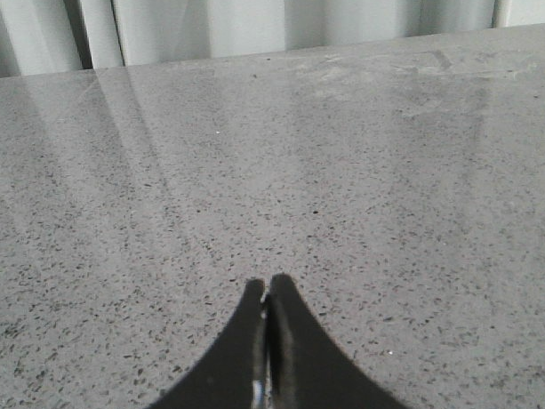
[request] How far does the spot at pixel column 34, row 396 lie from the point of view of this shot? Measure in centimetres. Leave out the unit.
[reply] 17.5
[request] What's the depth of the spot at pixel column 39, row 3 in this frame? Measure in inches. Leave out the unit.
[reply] 21.9
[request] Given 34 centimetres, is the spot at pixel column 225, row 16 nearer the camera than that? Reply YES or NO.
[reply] NO
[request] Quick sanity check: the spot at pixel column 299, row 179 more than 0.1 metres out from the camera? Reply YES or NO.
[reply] YES
